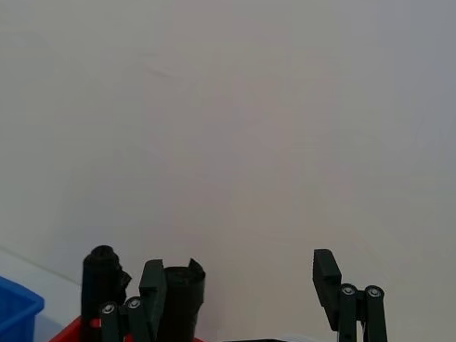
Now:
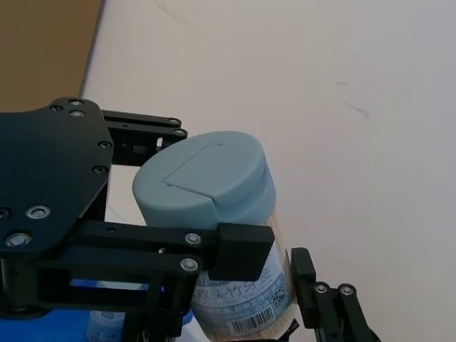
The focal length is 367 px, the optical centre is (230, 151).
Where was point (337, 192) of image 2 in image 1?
[162, 153]
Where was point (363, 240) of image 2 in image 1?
[192, 188]
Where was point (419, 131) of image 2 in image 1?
[210, 81]
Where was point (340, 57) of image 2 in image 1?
[135, 28]
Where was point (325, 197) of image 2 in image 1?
[154, 160]
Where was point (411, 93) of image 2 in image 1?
[197, 49]
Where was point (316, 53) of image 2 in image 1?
[115, 28]
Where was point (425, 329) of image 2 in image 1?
[254, 248]
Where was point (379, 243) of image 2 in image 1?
[204, 187]
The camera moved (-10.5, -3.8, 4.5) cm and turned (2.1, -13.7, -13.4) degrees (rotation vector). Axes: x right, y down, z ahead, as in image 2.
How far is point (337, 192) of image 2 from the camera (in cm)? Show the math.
Match in image 1: (162, 153)
Lens distortion: small
Without the rotation = (162, 153) rotated by (-2.1, 13.7, 13.4) degrees = (250, 161)
Shift in x = 250 − 337 = -87 px
Pixels from centre = 250 − 230 = 20 px
Depth = (focal length × move right − pixels from centre × move ahead) / shift = (367 × (-10.5) − 20 × 4.5) / (-87) = (-3853.5 − 90) / (-87) = -3943.5 / (-87) = 45.3 cm
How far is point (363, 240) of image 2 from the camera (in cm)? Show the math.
Match in image 1: (192, 188)
Lens distortion: small
Without the rotation = (192, 188) rotated by (-2.1, 13.7, 13.4) degrees = (270, 202)
Shift in x = 270 − 363 = -93 px
Pixels from centre = 270 − 230 = 40 px
Depth = (focal length × move right − pixels from centre × move ahead) / shift = (367 × (-10.5) − 40 × 4.5) / (-93) = (-3853.5 − 180) / (-93) = -4033.5 / (-93) = 43.4 cm
